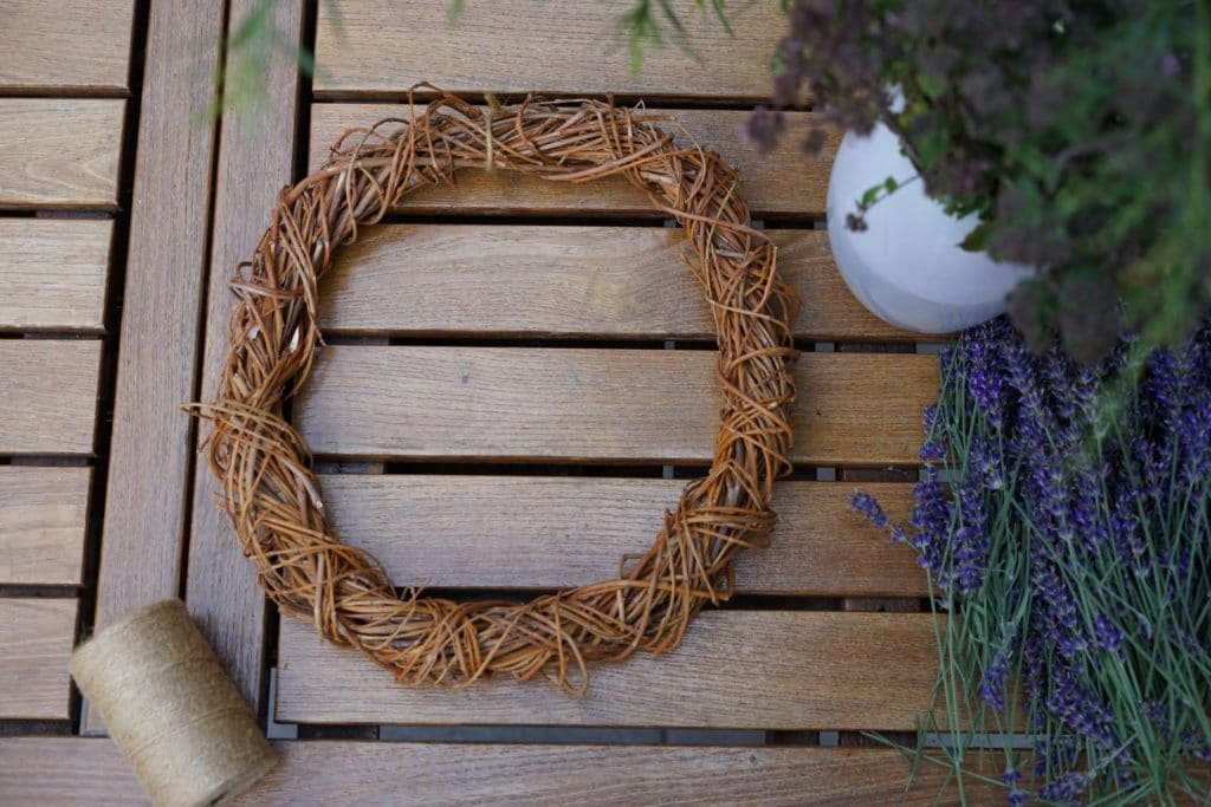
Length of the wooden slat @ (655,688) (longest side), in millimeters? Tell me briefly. Looks like 347 mm.
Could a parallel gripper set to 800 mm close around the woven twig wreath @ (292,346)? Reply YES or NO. YES
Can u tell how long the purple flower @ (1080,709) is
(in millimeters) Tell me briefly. close to 45 mm
